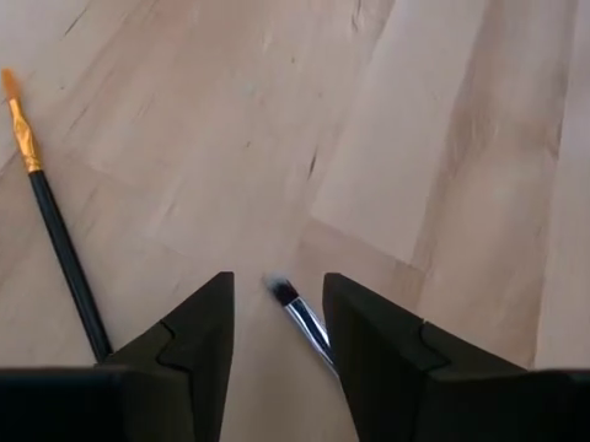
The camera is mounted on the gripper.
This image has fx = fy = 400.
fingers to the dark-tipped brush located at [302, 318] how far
~0.7 in.
